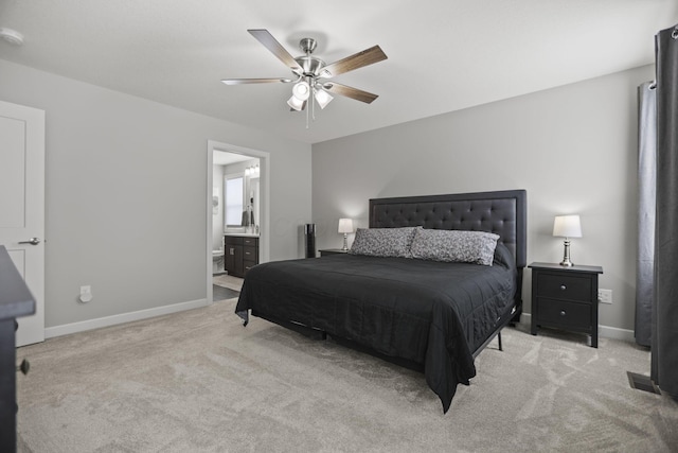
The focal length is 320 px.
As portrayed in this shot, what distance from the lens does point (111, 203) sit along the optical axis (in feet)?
11.2

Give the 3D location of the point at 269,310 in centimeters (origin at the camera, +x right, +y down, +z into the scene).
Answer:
(-62, 75, 288)

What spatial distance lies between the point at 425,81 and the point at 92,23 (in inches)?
108

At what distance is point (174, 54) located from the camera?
8.72ft

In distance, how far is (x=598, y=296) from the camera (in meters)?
2.82

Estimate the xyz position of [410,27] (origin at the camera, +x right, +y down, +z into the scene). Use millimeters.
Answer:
(515, -1435, 2305)

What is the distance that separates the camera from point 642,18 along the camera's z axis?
221cm

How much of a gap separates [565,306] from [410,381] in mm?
1784

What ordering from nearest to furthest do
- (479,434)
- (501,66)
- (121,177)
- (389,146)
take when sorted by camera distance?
(479,434)
(501,66)
(121,177)
(389,146)

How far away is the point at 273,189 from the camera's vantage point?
5086 mm

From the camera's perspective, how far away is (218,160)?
22.8 ft

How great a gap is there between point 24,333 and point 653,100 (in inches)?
226

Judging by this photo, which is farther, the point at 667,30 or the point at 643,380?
the point at 643,380

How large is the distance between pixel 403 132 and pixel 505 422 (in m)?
3.64

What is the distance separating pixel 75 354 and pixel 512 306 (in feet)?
12.7

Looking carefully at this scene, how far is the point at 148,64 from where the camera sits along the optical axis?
9.25ft

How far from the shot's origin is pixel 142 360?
2.51m

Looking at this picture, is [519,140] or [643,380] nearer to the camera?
[643,380]

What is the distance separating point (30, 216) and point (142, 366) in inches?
68.7

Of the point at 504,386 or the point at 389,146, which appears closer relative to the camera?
the point at 504,386

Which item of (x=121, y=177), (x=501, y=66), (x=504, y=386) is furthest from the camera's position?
(x=121, y=177)

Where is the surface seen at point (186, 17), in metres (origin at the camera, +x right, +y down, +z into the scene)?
(-1.04, -1.43, 2.19)

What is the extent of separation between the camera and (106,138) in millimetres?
3359
